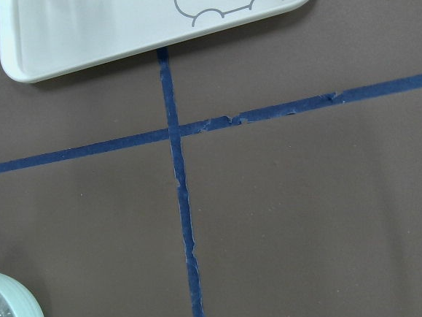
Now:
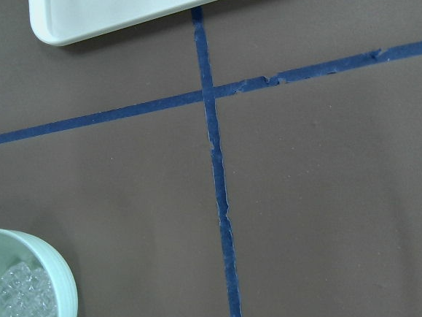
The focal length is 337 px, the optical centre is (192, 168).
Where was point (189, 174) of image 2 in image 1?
[156, 211]
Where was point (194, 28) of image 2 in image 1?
[159, 67]
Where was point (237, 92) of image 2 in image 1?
[202, 131]
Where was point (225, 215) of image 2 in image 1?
[191, 252]
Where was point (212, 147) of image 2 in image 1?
[178, 185]
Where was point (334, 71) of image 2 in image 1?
[293, 112]
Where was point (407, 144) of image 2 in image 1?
[362, 184]
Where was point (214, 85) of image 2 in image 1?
[180, 123]
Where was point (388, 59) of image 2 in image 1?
[344, 101]
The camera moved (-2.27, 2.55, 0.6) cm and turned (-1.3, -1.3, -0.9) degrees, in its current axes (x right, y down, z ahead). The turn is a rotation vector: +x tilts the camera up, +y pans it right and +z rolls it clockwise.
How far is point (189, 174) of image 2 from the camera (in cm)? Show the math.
Match in image 1: (156, 211)
Lens distortion: small
Corrected for the turn = (156, 211) rotated by (1.3, 1.3, 0.9) degrees = (163, 203)
Shift in y = 203 - 174 = 29 px
Pixels from centre = 203 - 168 = 35 px
Depth = (focal length * move down - pixels from centre * move ahead) / shift = (337 * 2.55 - 35 * 0.6) / 29 = (859.35 - 21) / 29 = 838.35 / 29 = 28.9 cm
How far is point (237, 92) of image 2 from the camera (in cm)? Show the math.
Match in image 1: (202, 131)
Lens distortion: small
Corrected for the turn = (202, 131) rotated by (1.3, 1.3, 0.9) degrees = (210, 123)
Shift in y = 123 - 92 = 31 px
Pixels from centre = 123 - 168 = -45 px
Depth = (focal length * move down - pixels from centre * move ahead) / shift = (337 * 2.55 - (-45) * 0.6) / 31 = (859.35 - (-27)) / 31 = 886.35 / 31 = 28.6 cm
